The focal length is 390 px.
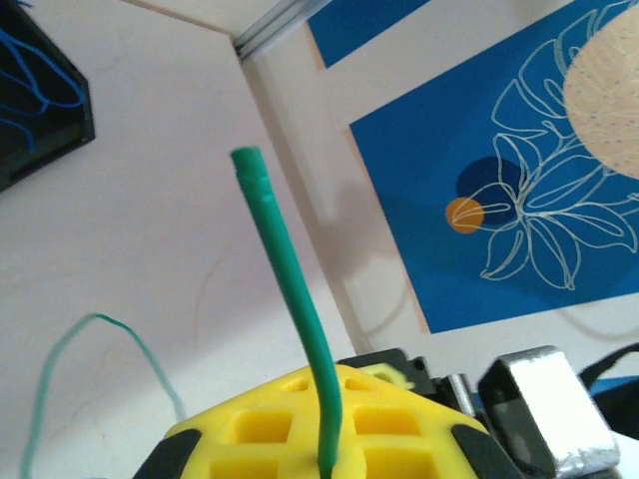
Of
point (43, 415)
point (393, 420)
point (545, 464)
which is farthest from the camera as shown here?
point (43, 415)

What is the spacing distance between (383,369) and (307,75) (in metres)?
0.667

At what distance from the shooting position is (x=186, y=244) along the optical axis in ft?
1.651

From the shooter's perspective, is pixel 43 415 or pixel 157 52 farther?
pixel 157 52

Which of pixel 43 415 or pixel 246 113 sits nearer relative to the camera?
pixel 43 415

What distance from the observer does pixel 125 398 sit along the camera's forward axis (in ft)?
1.266

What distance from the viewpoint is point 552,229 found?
600 mm

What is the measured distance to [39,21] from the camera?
43.7cm

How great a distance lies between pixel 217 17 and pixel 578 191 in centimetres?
65.3

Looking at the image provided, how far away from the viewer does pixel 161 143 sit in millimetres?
522

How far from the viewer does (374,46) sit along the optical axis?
0.674 metres

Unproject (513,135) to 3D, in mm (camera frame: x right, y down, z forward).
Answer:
(299, -160, 601)

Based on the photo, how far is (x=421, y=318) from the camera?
0.732 m

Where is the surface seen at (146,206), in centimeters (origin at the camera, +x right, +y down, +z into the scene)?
(-21.0, -4.0, 47.4)

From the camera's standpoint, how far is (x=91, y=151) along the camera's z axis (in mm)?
439

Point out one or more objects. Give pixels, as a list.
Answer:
- green cable (290, 299)

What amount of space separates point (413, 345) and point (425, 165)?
1.117ft

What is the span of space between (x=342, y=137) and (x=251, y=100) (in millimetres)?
182
